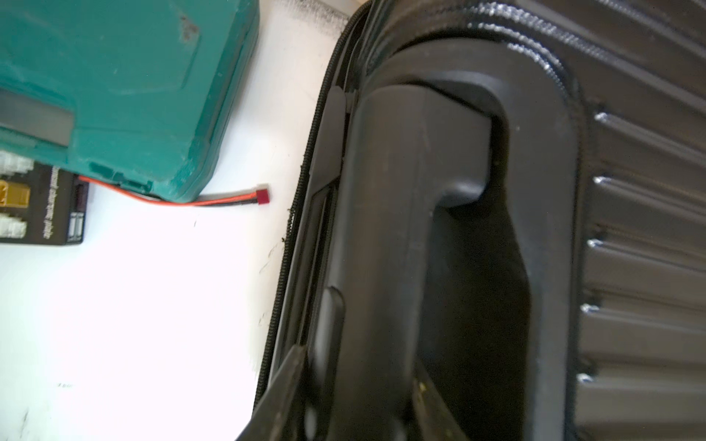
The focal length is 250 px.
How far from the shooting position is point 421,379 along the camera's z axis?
0.242 feet

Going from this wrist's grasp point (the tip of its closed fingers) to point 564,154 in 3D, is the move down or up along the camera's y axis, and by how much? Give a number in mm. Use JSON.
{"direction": "up", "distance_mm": 70}

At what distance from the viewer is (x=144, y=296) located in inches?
8.28

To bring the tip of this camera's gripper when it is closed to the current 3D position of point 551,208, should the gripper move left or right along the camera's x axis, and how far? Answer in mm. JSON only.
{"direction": "right", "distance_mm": 62}

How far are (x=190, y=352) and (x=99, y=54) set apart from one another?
0.728 feet

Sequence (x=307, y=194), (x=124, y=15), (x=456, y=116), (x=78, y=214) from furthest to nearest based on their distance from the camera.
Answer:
(x=78, y=214) → (x=124, y=15) → (x=307, y=194) → (x=456, y=116)

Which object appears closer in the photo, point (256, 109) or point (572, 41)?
point (572, 41)

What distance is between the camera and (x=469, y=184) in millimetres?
74

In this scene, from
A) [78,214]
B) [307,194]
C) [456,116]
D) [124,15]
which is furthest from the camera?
[78,214]

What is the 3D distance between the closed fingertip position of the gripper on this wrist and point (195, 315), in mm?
191

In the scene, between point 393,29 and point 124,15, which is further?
point 124,15

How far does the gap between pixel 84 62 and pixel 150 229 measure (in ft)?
0.383

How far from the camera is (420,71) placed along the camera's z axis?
7.4cm

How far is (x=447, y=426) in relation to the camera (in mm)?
59

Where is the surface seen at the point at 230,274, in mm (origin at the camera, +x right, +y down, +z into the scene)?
(-113, 49, 230)

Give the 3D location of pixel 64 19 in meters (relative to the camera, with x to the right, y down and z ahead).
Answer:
(-0.183, -0.119, 0.156)

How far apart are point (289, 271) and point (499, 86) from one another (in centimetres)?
11.0

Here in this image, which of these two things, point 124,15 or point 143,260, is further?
point 143,260

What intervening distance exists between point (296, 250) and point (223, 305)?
0.158 m

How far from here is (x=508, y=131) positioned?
0.248ft

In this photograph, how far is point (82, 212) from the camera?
0.639ft

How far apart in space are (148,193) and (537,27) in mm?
243

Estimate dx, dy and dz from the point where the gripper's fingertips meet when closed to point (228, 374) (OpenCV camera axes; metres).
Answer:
(-0.115, 0.084, 0.133)

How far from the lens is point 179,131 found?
17.4 cm

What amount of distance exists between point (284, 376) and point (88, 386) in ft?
0.795

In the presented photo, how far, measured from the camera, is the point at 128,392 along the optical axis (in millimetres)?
206

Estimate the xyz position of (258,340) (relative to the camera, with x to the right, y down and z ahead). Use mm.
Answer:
(-90, 109, 236)
